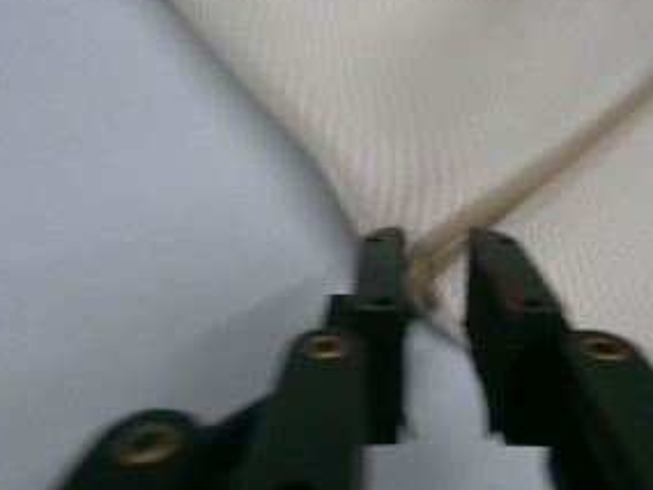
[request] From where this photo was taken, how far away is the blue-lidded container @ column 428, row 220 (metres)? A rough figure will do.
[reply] I don't see the blue-lidded container anywhere in the frame.
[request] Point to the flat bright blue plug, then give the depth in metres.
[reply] This image doesn't seem to have a flat bright blue plug in it.
